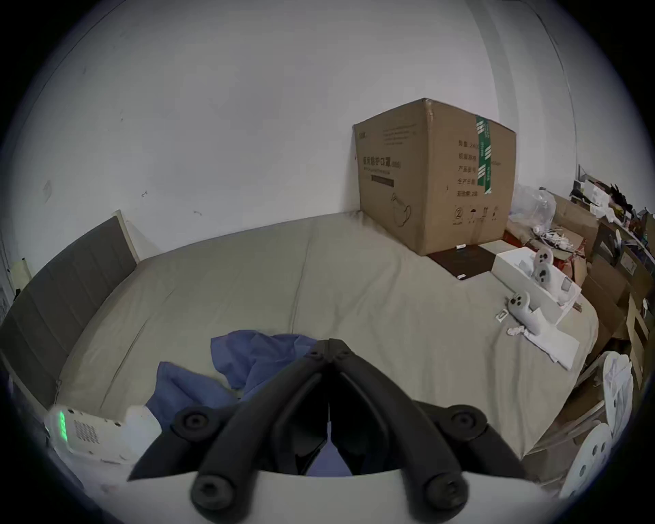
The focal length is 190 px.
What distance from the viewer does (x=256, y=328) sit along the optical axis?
0.395 m

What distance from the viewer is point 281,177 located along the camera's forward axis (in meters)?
0.937

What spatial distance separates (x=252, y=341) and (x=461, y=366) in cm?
38.6

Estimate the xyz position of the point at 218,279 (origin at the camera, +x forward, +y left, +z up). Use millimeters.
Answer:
(586, 366, -59)

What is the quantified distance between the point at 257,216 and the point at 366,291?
79.0 cm

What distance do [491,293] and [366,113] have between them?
1.023m

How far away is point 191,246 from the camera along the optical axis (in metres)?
0.914

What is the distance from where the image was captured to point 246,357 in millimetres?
306

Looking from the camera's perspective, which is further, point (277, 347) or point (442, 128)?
point (442, 128)

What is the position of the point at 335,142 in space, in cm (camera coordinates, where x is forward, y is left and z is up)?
(90.1, -4.5, 63.3)

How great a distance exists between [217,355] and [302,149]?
3.152ft

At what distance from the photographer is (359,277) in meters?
0.524

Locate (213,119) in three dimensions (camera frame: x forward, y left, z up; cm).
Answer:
(69.2, 57.8, 72.1)

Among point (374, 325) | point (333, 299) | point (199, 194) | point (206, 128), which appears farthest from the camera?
point (199, 194)

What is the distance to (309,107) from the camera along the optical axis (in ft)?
2.553

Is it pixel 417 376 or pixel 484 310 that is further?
pixel 484 310

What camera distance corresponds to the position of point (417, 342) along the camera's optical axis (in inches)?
12.73

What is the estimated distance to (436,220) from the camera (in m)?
0.546

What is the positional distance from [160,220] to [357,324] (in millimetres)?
1214

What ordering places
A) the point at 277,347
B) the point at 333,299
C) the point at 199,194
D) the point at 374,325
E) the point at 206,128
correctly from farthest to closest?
1. the point at 199,194
2. the point at 206,128
3. the point at 333,299
4. the point at 374,325
5. the point at 277,347

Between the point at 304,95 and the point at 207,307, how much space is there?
102.9 cm

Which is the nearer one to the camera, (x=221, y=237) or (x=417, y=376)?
(x=417, y=376)

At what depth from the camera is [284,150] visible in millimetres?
869
